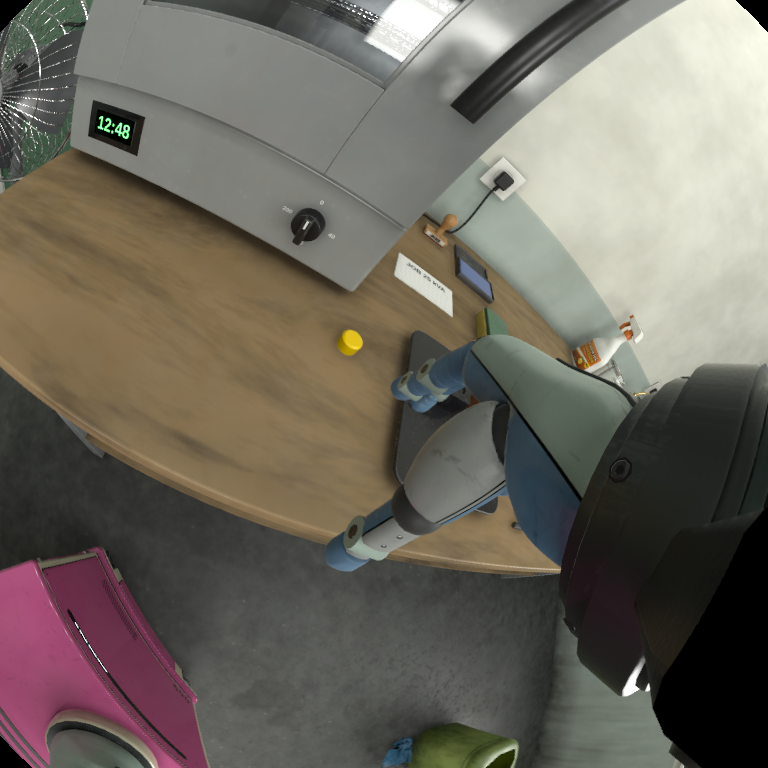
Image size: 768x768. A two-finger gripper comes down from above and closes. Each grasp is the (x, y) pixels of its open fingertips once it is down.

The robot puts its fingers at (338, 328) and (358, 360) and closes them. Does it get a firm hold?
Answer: Yes

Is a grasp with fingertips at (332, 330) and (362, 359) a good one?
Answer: Yes

